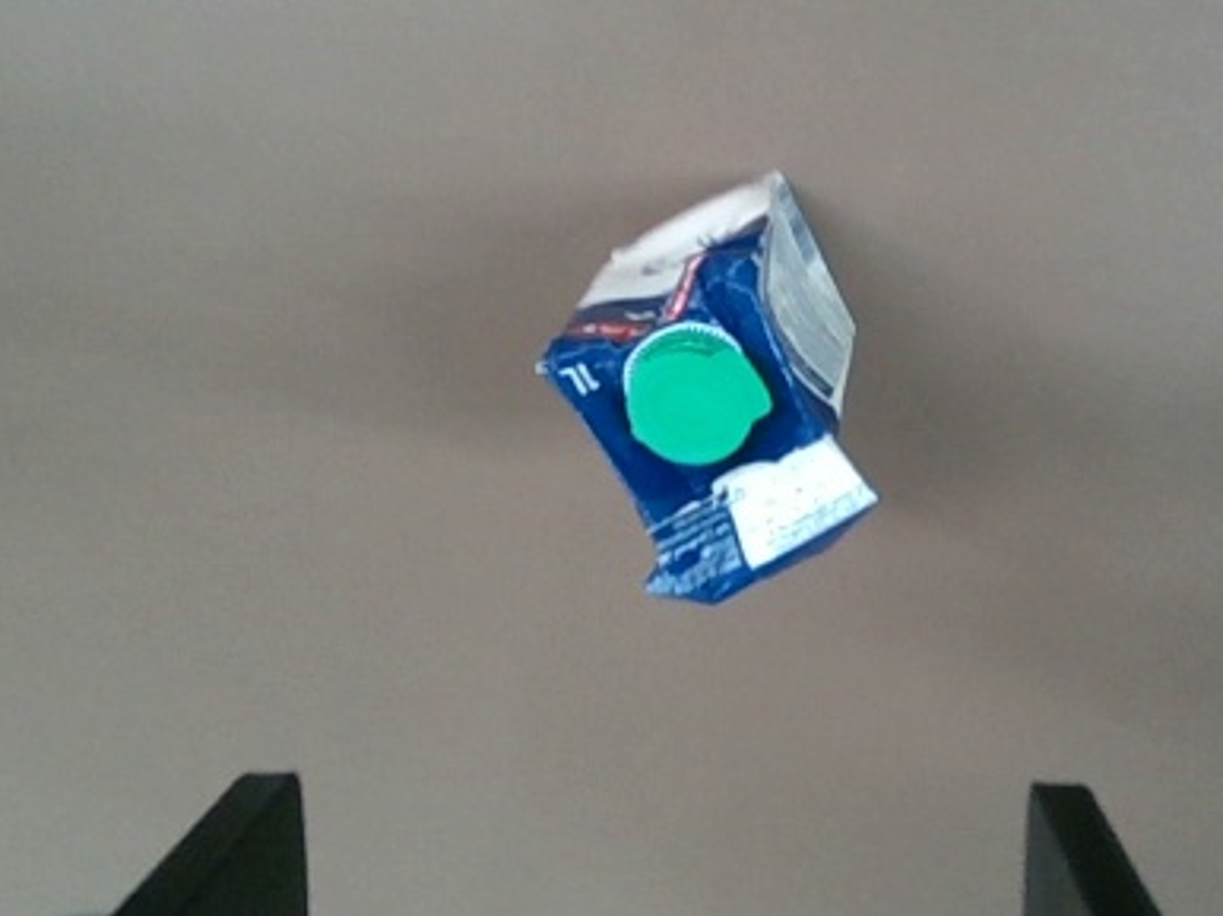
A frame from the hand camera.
I'd like to know the width of the green cap @ (698, 394).
[A] 1.6 cm
[B] 3.3 cm
Answer:
B
